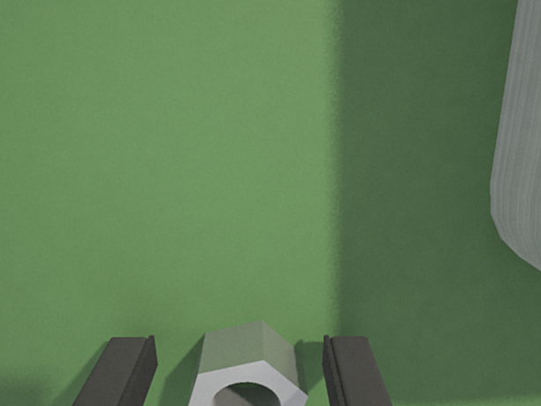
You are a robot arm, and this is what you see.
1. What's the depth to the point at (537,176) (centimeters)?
10.0 cm.
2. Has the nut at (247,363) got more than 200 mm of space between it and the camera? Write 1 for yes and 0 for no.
0
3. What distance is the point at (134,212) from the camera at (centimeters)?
11.8 cm.
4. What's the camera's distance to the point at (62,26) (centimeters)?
9.9 cm.
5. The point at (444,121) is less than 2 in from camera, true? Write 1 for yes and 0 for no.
0
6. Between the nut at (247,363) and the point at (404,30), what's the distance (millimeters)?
113 mm.
